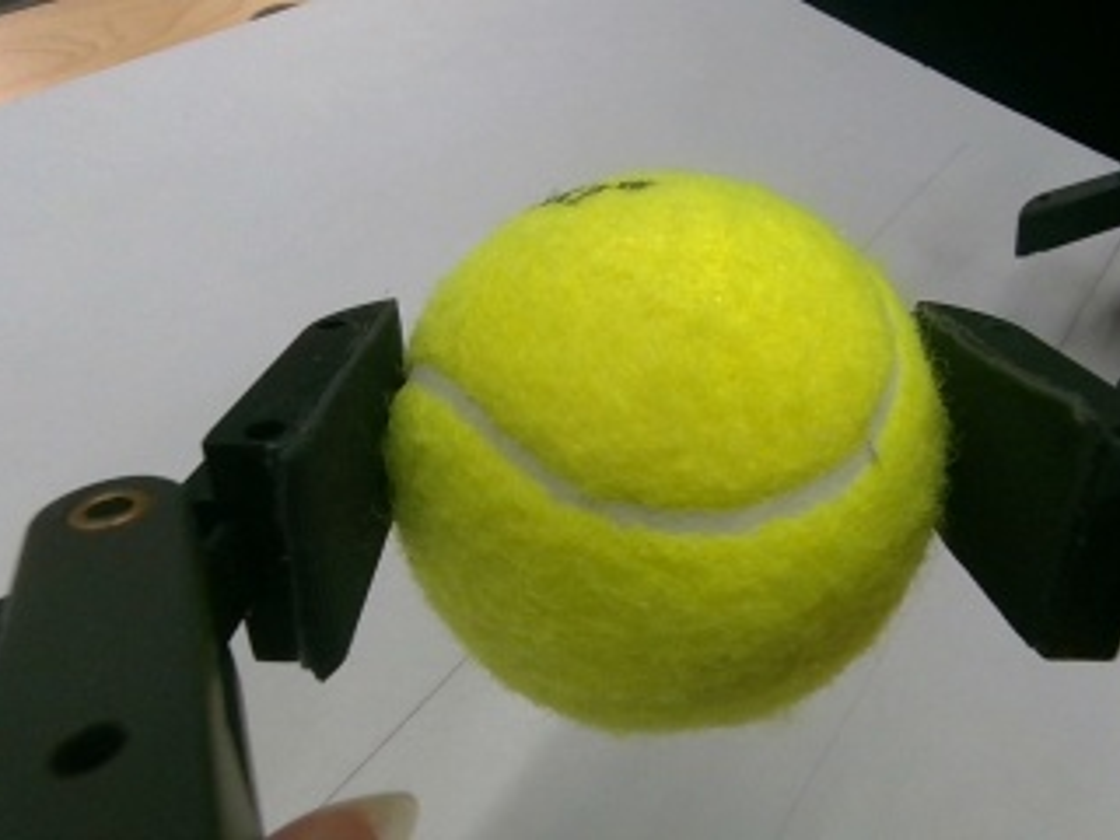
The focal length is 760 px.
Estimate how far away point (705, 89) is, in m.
0.40
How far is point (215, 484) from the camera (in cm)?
7.1
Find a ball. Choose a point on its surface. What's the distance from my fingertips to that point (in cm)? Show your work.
Where the fingertips would meet: at (639, 387), depth ≈ 10.8 cm
Ball: at (666, 449), depth ≈ 6.2 cm
Ahead = object depth − fingertip depth = 6.2 − 10.8 = -4.6 cm
Right of the fingertips ≈ 0.0 cm
Down from the fingertips ≈ 0.7 cm
Distance = √(ahead² + right² + down²) = √((-4.6)² + 0.0² + 0.7²) = 4.7 cm
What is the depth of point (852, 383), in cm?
6.6
